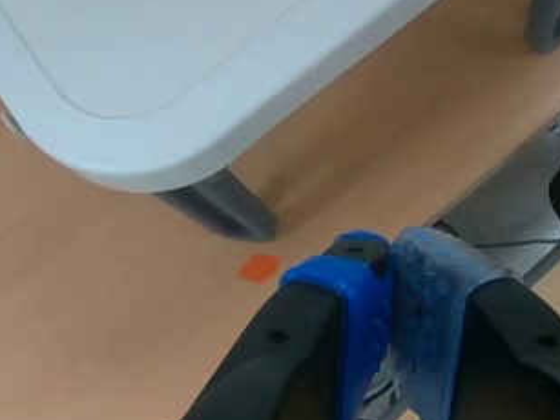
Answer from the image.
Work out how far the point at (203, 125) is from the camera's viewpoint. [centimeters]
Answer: 28.1
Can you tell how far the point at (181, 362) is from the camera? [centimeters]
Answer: 49.7
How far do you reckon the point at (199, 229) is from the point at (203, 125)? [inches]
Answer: 9.4
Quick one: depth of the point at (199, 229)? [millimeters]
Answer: 513
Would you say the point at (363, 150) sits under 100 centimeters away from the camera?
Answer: yep
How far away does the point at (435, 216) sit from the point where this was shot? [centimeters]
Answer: 47.9
